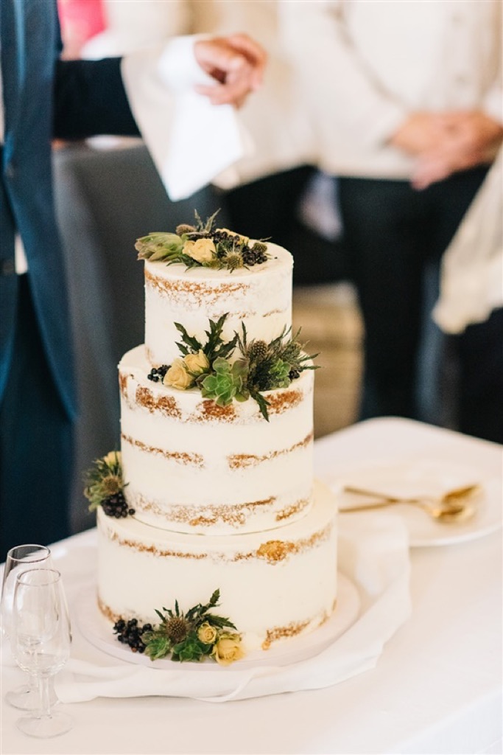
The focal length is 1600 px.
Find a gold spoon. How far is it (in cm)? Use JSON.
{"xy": [432, 507], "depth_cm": 205.8}
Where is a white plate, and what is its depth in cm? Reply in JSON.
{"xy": [258, 658], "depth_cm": 168.7}
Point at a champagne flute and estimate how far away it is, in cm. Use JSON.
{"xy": [40, 644], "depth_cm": 152.5}
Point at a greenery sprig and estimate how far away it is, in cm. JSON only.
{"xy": [239, 371], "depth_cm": 163.1}
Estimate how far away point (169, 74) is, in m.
2.106
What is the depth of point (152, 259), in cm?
169.0
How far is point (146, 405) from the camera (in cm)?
166.8
